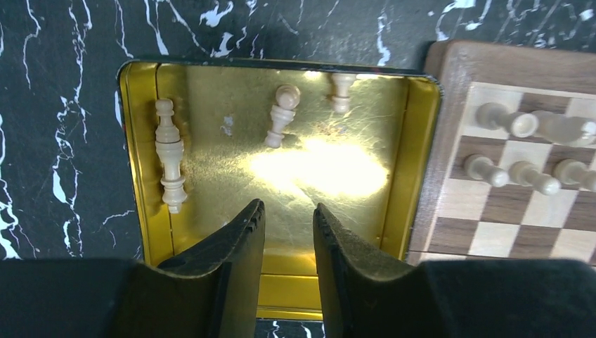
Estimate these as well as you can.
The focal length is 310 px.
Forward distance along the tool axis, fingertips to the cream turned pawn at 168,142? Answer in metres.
0.061 metres
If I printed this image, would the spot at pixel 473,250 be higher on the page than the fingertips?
No
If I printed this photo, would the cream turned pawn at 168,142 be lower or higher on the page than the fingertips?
Higher
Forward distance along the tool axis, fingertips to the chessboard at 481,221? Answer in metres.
0.028 metres
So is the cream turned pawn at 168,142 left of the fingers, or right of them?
Left
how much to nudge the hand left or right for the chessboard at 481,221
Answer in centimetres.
13.6 centimetres to the right
